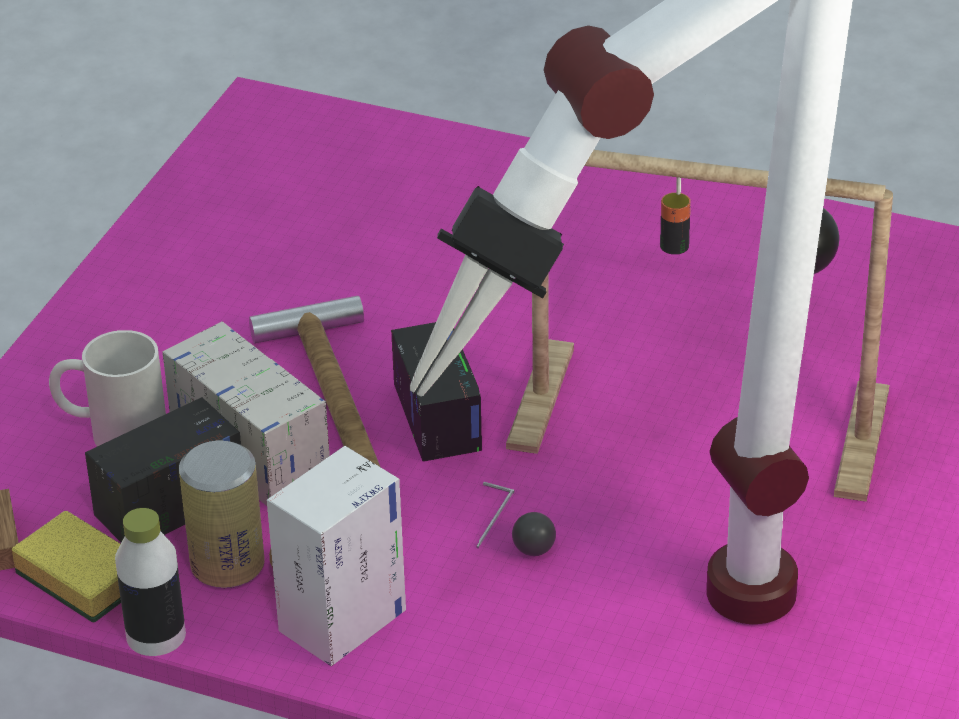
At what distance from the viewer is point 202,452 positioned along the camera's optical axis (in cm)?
237.0

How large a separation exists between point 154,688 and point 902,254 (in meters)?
1.24

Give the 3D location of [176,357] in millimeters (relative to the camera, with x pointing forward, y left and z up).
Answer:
(2521, 280, 2)

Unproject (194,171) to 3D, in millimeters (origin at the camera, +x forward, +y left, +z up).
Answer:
(2915, 304, 201)

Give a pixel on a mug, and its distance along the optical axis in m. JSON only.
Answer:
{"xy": [115, 383], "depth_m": 2.497}

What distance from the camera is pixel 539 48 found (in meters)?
4.68

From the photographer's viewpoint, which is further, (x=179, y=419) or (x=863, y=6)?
(x=863, y=6)

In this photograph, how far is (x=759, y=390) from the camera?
7.296 feet

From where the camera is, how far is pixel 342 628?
2323 millimetres

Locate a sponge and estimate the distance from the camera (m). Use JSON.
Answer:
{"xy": [71, 565], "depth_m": 2.396}

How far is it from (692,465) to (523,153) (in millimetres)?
581

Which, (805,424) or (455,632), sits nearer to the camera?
(455,632)

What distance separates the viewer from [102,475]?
243.0cm

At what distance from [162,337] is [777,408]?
2.382 feet

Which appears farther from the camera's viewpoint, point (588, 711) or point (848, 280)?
point (848, 280)

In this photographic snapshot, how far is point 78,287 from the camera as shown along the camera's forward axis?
108.68 inches

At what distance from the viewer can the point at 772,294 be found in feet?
7.10

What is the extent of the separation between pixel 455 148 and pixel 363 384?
0.41 metres

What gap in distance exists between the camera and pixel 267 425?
8.012 feet
